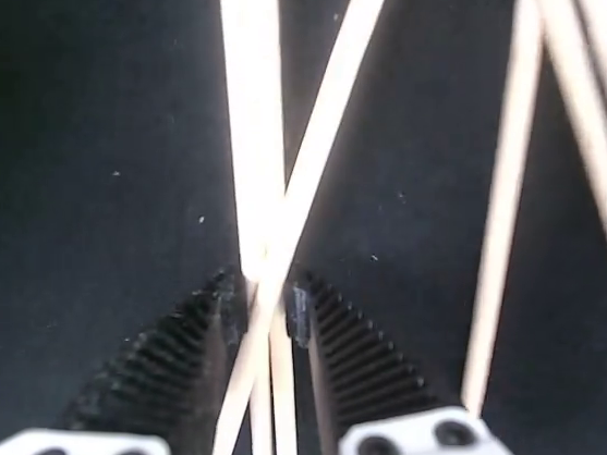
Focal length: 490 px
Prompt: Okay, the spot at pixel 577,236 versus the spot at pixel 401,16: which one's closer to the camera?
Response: The closer one is the spot at pixel 401,16.

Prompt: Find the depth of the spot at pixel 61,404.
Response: That's 16.0 cm.

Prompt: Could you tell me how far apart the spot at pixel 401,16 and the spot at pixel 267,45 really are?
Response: Best guess: 3.0 cm.

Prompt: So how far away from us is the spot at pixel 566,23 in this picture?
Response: Somewhere near 10.7 cm.

